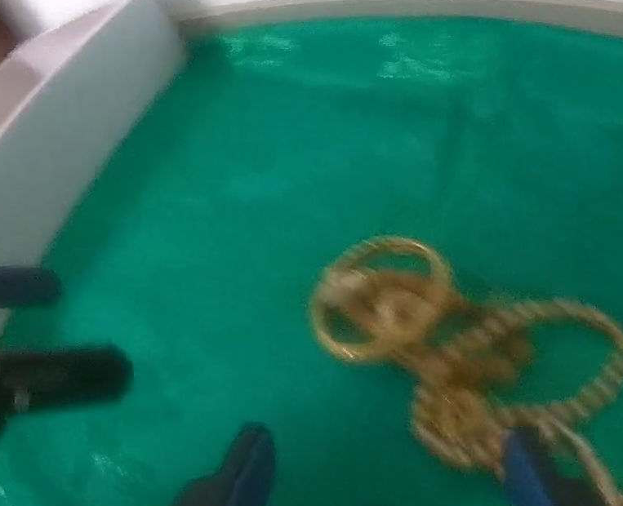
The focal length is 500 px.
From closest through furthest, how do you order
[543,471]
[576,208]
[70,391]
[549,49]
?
[543,471], [70,391], [576,208], [549,49]

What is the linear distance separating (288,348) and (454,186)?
12.3cm

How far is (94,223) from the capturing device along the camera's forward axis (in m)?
0.38

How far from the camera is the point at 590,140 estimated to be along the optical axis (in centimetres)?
24.5

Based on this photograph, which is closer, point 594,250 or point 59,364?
point 59,364

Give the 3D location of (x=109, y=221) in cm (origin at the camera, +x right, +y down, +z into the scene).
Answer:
(-16.0, -2.7, 37.2)

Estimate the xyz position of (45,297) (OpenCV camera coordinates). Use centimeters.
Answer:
(-12.7, 1.8, 21.3)

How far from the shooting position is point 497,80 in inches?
11.34

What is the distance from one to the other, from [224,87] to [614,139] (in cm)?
31.9

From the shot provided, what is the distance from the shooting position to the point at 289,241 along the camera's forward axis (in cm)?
28.3

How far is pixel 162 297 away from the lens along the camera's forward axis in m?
0.30

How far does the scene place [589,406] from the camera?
16.8 cm

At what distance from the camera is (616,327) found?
0.592 feet

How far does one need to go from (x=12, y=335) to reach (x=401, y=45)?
0.36 metres

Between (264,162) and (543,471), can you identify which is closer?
(543,471)

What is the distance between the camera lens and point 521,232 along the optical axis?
23.0 centimetres

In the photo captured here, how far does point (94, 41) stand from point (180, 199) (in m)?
0.20

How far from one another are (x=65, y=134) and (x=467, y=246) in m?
0.35

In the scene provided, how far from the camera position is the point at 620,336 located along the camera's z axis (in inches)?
6.99

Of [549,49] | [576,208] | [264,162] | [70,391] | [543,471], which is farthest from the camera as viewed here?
[264,162]

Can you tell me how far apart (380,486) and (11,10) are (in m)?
0.84

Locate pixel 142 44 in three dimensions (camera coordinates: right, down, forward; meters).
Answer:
(-0.172, -0.207, 0.448)

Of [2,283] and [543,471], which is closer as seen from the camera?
[543,471]
